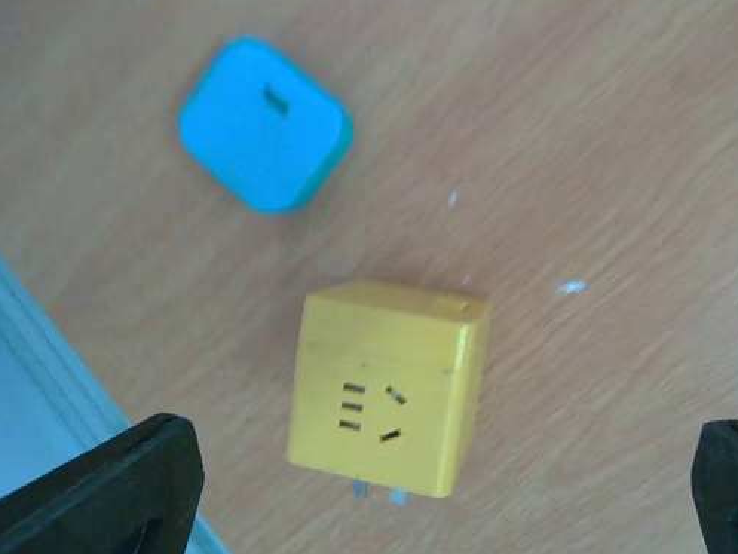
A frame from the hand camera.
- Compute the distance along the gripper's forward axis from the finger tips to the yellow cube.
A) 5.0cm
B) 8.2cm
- B
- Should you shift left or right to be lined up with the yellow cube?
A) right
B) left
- B
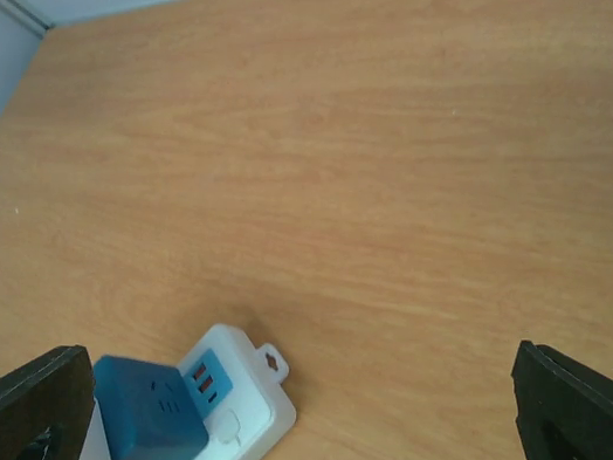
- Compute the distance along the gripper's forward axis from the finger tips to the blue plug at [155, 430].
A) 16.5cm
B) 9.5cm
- B
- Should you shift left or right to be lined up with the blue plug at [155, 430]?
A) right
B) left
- B
